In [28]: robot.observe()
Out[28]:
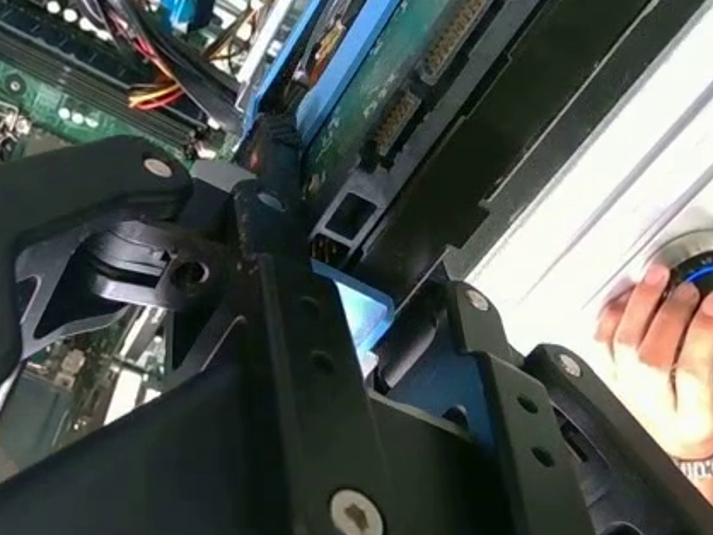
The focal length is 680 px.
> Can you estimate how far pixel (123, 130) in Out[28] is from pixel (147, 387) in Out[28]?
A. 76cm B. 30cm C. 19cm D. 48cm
C.
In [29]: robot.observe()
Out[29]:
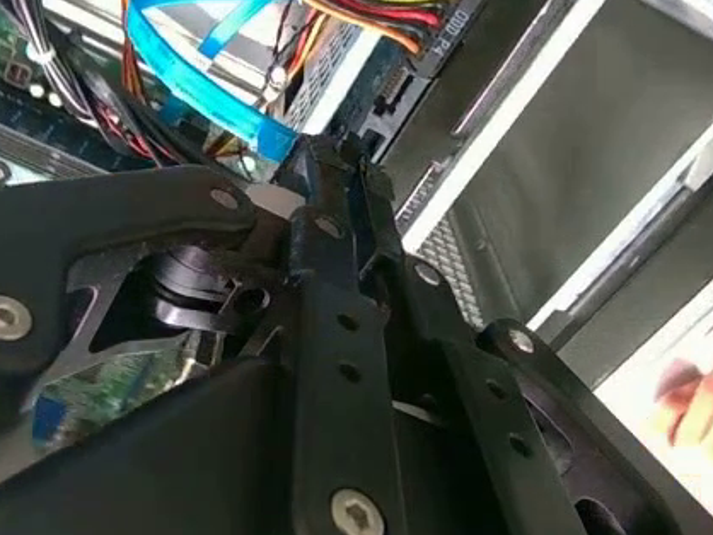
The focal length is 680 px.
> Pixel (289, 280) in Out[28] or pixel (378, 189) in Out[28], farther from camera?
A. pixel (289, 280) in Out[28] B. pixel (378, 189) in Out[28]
B.
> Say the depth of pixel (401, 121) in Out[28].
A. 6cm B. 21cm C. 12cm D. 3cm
C.
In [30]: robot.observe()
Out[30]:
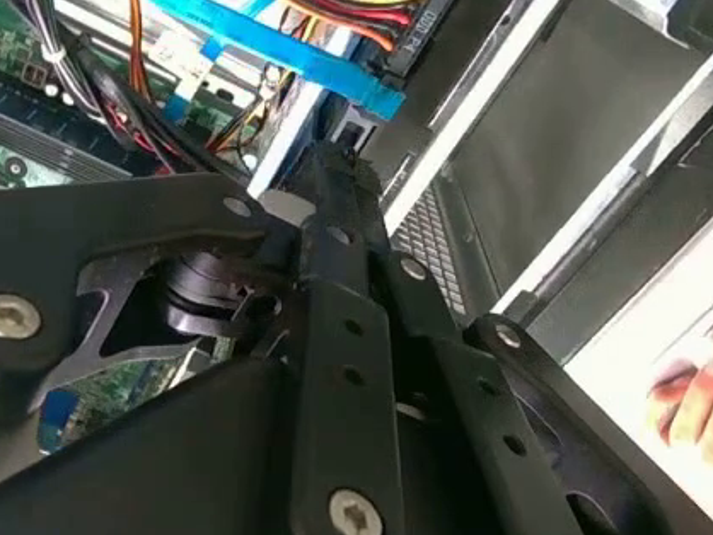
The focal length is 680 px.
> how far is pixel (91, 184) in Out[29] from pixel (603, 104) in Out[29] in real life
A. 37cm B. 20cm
B.
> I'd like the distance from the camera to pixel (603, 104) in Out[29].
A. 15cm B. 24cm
B.
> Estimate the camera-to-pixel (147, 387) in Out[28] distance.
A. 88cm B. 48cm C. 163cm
B.
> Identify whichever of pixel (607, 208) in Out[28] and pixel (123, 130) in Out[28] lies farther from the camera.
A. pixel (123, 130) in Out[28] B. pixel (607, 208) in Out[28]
B.
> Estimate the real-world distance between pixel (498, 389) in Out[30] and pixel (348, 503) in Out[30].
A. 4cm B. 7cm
A.
